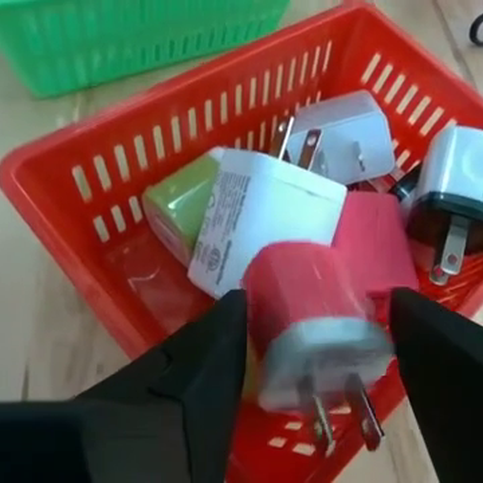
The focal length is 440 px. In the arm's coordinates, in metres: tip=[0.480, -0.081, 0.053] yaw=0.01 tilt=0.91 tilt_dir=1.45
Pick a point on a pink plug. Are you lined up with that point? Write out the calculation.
Pink plug: at (310, 315)
Where the gripper would land, going straight down: (332, 315)
Offset right in the image ~ -0.008 m
Offset up in the image ~ -0.005 m
Image right, in the arm's axes = (cos(yaw), sin(yaw)) = (cos(0.01), sin(0.01)) = (1.000, 0.010)
Image up, in the arm's axes = (-sin(yaw), cos(yaw)) = (-0.010, 1.000)
Move = offset right * image right + offset up * image up = -0.008 * (1.000, 0.010) + (-0.005) * (-0.010, 1.000) = (-0.008, -0.005) m
Target = tip + move = (0.480, -0.081) + (-0.008, -0.005) = (0.472, -0.086) m
Length of the move = sqrt((-0.008)**2 + (-0.005)**2) = 0.009 m
Lined up (within 0.02 m)? 0.009 < 0.02, so yes
